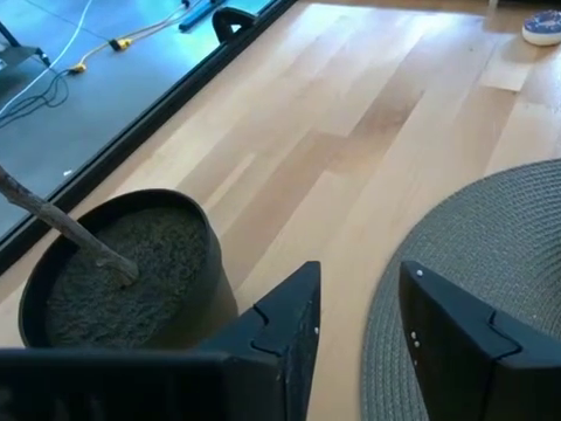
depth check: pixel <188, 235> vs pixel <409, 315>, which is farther pixel <188, 235>
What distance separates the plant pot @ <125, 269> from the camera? 23.8 centimeters
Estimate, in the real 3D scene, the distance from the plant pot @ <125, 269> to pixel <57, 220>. 5.2 centimeters
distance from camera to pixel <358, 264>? 30.2 centimeters
